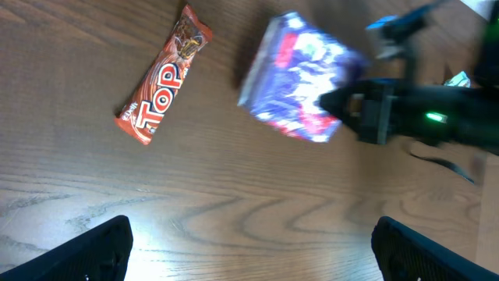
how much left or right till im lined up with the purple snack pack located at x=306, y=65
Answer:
right by 2.6 inches
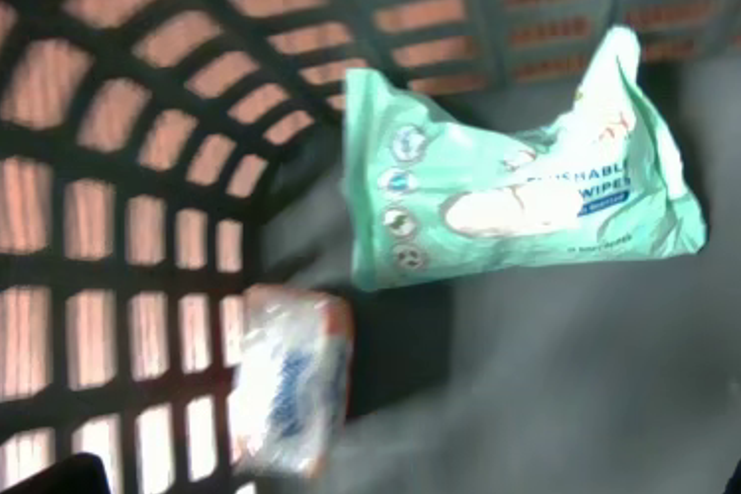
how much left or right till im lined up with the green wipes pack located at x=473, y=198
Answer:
right by 0.8 inches
